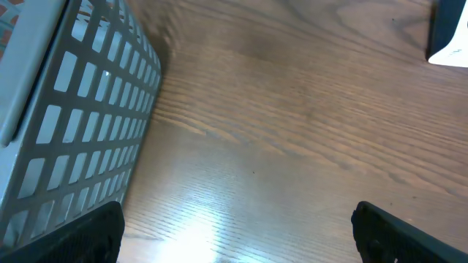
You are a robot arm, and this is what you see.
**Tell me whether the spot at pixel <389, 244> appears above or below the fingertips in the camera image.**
below

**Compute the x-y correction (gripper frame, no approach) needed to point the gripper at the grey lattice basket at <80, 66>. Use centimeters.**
11.1 cm left; 4.0 cm up

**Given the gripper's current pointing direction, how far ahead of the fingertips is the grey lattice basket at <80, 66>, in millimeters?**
103 mm

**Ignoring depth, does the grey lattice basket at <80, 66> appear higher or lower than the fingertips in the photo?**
higher

